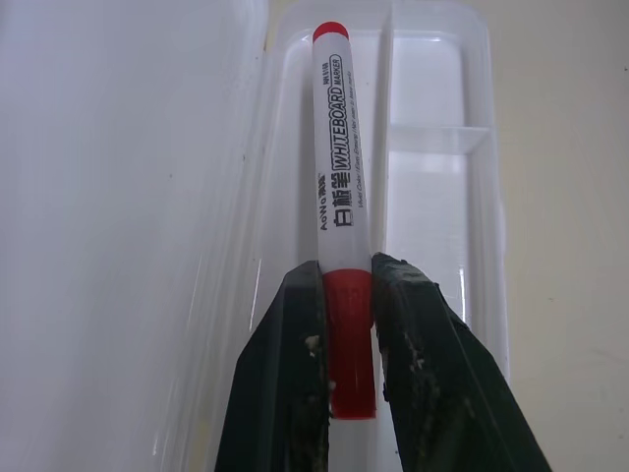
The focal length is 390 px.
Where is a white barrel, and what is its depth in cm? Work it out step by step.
Position in the image: (338, 167)
Edge pixels: (317, 223), (366, 219)
Apparent span = √((366 − 317)² + (223 − 219)²) = 49 px
Actual span ≈ 1.3 cm
Distance from the camera = focal length × actual span / apparent span = 390 × 1.3 / 49 = 10.3 cm
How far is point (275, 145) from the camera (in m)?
0.156
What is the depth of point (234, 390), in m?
0.062
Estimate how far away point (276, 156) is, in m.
0.155
